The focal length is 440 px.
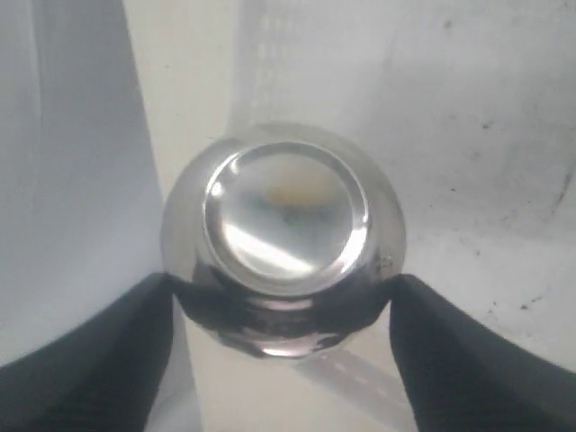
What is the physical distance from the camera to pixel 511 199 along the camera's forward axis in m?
0.225

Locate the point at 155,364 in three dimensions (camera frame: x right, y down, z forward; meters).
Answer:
(-0.030, 0.038, 0.101)

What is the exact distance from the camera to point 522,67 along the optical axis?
204 millimetres

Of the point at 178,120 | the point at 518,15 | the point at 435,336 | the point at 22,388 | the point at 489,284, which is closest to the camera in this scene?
the point at 22,388

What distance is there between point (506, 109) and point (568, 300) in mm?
103

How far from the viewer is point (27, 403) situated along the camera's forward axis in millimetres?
56

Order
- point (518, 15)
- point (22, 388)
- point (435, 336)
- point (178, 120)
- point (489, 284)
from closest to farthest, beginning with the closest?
point (22, 388) → point (435, 336) → point (518, 15) → point (489, 284) → point (178, 120)

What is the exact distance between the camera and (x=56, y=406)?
5.7 centimetres

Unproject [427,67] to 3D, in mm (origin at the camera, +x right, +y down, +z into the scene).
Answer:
(71, -65, 226)

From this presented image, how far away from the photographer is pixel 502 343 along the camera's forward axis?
81 millimetres

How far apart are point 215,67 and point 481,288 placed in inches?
8.08

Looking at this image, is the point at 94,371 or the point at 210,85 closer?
the point at 94,371

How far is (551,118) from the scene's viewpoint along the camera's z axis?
0.204 meters

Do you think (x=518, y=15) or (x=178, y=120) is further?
(x=178, y=120)

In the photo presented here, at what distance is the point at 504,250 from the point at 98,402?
0.220 meters

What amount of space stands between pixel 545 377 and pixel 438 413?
26 mm

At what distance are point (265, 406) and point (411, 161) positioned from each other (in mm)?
259

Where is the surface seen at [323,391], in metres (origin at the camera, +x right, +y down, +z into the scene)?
(0.028, 0.149, 0.341)

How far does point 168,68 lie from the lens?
30.6 centimetres

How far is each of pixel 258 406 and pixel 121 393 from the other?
13.37 inches

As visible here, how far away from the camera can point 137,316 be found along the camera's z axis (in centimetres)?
9.2

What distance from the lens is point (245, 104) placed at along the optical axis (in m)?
0.275
